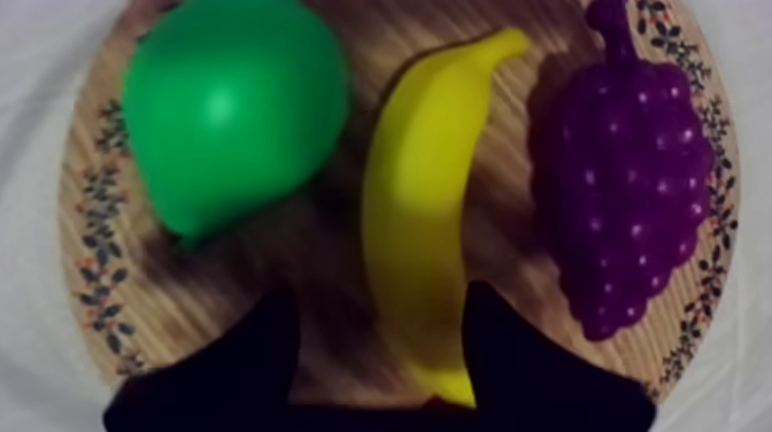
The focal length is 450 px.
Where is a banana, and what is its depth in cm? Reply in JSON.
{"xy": [419, 220], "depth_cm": 13.1}
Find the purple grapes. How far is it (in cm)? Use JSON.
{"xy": [630, 172], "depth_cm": 12.5}
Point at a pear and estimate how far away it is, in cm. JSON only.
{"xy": [230, 109], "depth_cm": 9.6}
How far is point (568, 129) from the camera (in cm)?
13.4
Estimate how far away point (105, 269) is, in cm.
14.4
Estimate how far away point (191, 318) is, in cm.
15.8
